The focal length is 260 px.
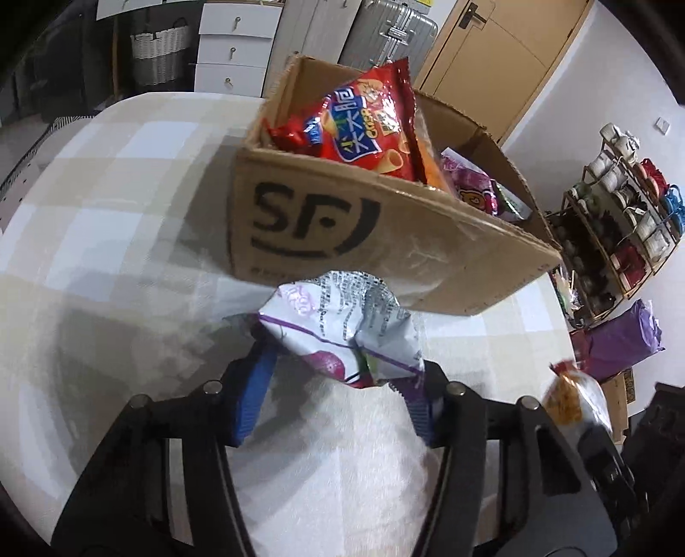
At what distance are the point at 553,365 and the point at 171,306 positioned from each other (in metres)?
0.427

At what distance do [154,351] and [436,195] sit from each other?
0.631ft

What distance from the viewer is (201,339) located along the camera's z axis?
158 mm

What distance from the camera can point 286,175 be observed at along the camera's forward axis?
9.8 centimetres

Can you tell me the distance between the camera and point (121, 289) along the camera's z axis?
15.1cm

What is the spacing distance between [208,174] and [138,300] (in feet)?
0.478

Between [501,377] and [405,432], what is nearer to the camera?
[405,432]

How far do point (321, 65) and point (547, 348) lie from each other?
41.8cm

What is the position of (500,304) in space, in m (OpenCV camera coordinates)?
(0.183, 0.038, 0.255)

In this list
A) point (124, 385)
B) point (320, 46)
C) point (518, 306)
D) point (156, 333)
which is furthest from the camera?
point (320, 46)

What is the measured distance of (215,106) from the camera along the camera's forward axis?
1.022ft

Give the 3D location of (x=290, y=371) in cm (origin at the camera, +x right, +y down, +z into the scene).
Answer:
(-2.9, 6.4, 15.8)

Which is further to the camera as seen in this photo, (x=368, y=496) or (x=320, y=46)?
(x=320, y=46)

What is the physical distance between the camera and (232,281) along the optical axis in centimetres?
18.5

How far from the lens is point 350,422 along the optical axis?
0.151 meters

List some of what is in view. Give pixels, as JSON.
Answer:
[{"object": "crumpled silver-and-purple packet", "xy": [342, 330]}, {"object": "checked desk", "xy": [107, 205]}, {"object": "cardboard box", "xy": [385, 244]}, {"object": "red chip bag", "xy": [368, 124]}]

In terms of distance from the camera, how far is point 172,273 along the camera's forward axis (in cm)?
17.4

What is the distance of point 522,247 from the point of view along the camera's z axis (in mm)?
131
